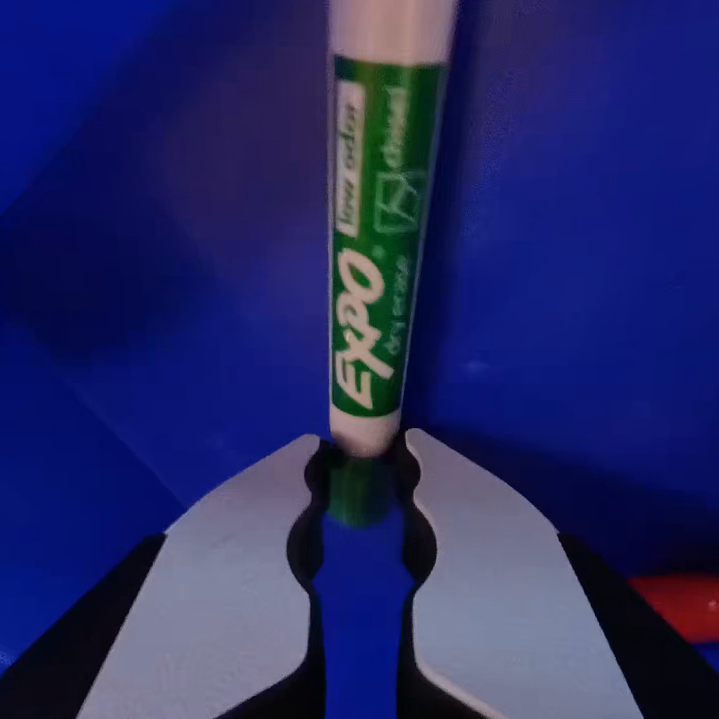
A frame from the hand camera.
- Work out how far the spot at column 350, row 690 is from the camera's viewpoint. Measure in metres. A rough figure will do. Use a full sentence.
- The spot at column 350, row 690 appears at a camera distance of 0.18 metres.
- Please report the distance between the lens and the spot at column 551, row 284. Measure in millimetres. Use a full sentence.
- The spot at column 551, row 284 has a depth from the camera of 117 millimetres.
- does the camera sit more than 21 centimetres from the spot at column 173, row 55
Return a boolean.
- false
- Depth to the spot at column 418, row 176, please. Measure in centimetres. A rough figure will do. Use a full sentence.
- Seen from the camera, the spot at column 418, row 176 lies at a depth of 10 centimetres.
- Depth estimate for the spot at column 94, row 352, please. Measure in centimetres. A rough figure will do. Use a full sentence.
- The distance from the camera to the spot at column 94, row 352 is 18 centimetres.
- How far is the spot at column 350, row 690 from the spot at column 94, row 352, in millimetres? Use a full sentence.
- Between the spot at column 350, row 690 and the spot at column 94, row 352, the distance is 141 millimetres.
